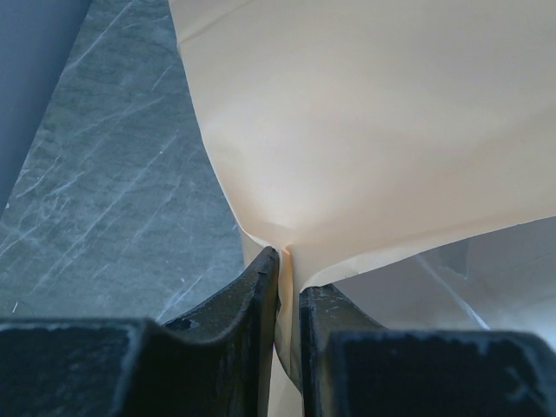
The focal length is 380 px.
Say the depth of the spot at <155, 73>.
A) 36cm
B) 14cm
C) 23cm
D) 58cm
A) 36cm
Find the depth of the spot at <78, 20>.
A) 162cm
B) 38cm
C) 78cm
D) 18cm
B) 38cm
What distance is there between the spot at <135, 29> and the spot at <74, 197>?
A) 17cm
B) 9cm
A) 17cm
